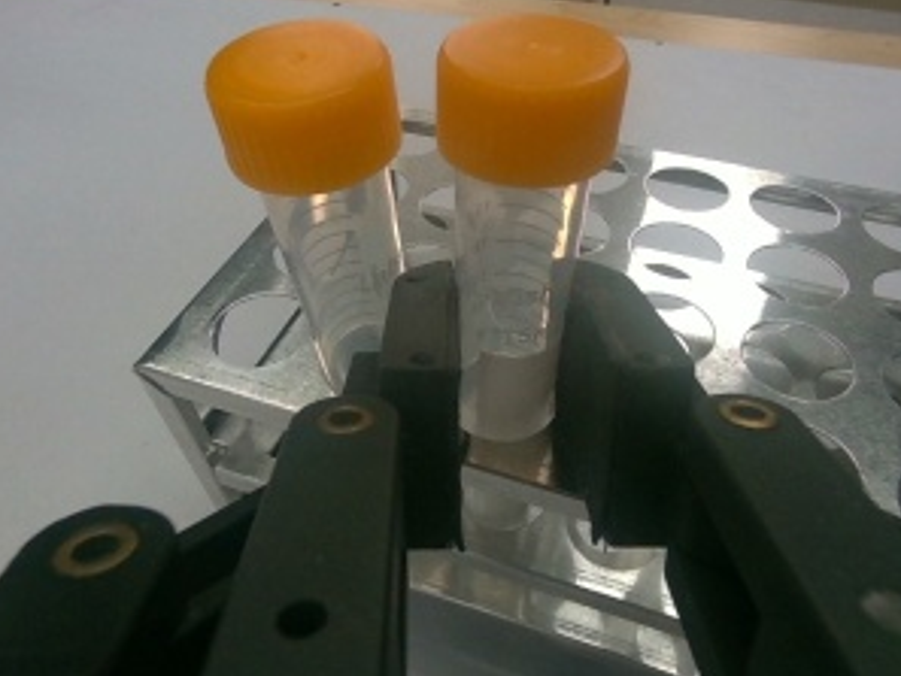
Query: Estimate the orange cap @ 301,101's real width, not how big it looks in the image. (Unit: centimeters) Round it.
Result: Probably around 2 cm.
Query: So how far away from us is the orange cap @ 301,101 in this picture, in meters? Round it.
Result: Around 0.07 m.
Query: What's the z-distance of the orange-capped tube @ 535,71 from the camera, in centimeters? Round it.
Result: 6 cm from the camera.
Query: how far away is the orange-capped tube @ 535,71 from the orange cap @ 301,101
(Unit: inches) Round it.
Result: Roughly 1 in.
